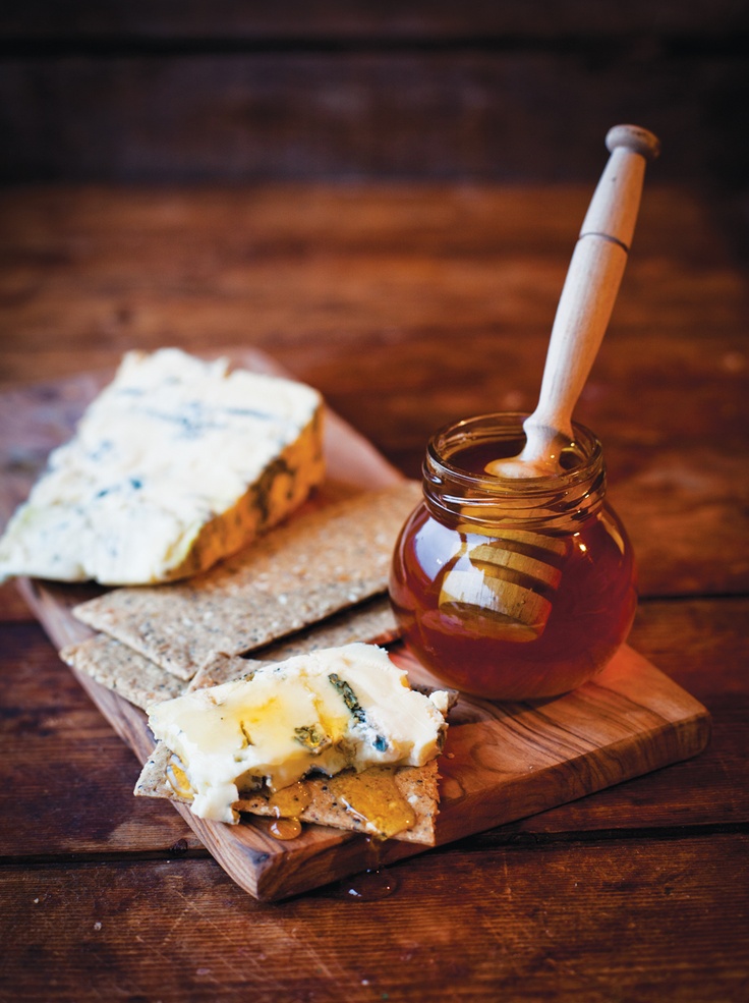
1. Which of these two is the bigger thing: the blue veined cheese at (297, 725), the wooden honey dipper?
Judging true size, the larger of the blue veined cheese at (297, 725) and the wooden honey dipper is the wooden honey dipper.
2. What's the overall length of the honey dipper handle?
In real life, the honey dipper handle is about 94 millimetres long.
3. Is the breadth of the honey dipper handle smaller than 30 millimetres?
yes
4. Of the glass honey jar and the seeded cracker at (263, 584), which sits deeper in the scene?
Comparing the seeded cracker at (263, 584) and the glass honey jar, the more distant object is the seeded cracker.
5. Looking at this photo, what's the depth of the blue veined cheese at (297, 725)?
The scene depth at the blue veined cheese at (297, 725) is 369 millimetres.
6. would the glass honey jar be more than 40 millimetres across
yes
